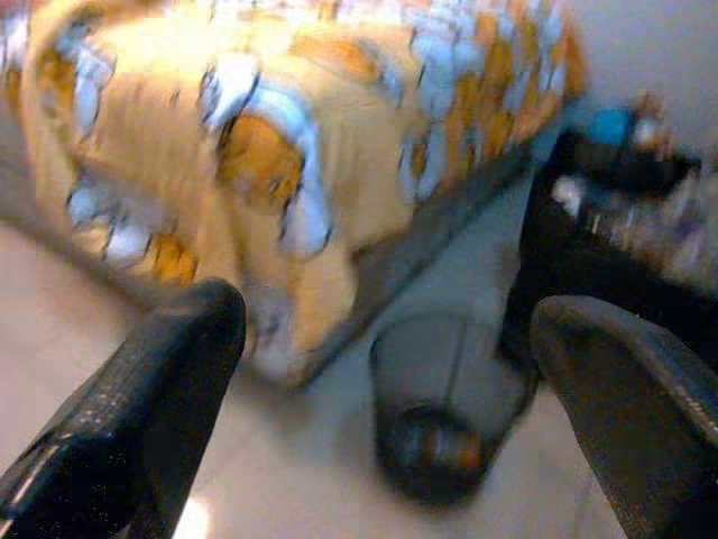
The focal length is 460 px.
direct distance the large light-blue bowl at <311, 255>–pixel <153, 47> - not in the image
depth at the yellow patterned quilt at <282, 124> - 57.0 cm
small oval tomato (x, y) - small oval tomato not found
